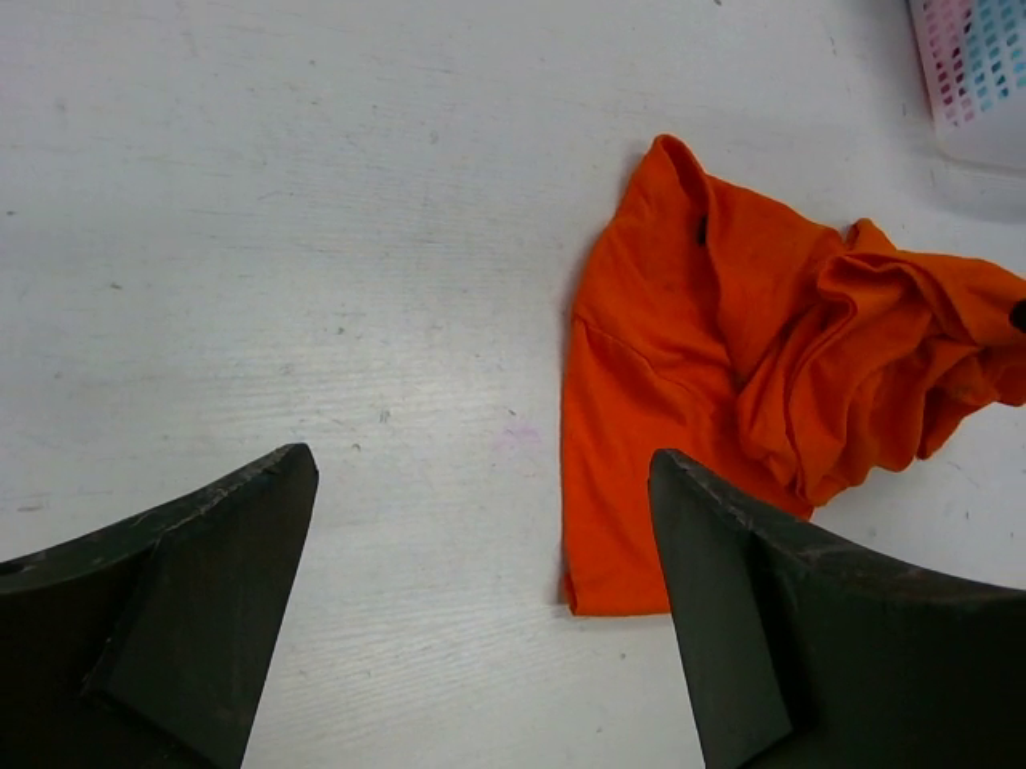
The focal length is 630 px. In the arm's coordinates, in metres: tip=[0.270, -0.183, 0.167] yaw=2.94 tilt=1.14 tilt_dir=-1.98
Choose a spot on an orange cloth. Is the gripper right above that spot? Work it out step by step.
Orange cloth: at (760, 343)
Where the gripper would land: (351, 492)
Gap right in the picture: about 0.226 m
Gap up in the picture: about 0.089 m
Picture right, in the arm's axes = (cos(yaw), sin(yaw)) = (cos(2.94), sin(2.94)) = (-0.980, 0.200)
Picture up, in the arm's axes = (-sin(yaw), cos(yaw)) = (-0.200, -0.980)
Move = gap right * picture right + gap up * picture up = 0.226 * (-0.980, 0.200) + 0.089 * (-0.200, -0.980) = (-0.239, -0.042) m
Goal = tip + move = (0.270, -0.183) + (-0.239, -0.042) = (0.031, -0.225) m
Distance to move = sqrt((-0.239)^2 + (-0.042)^2) = 0.243 m
Lined up (within 0.02 m)? 0.243 >= 0.02, so no
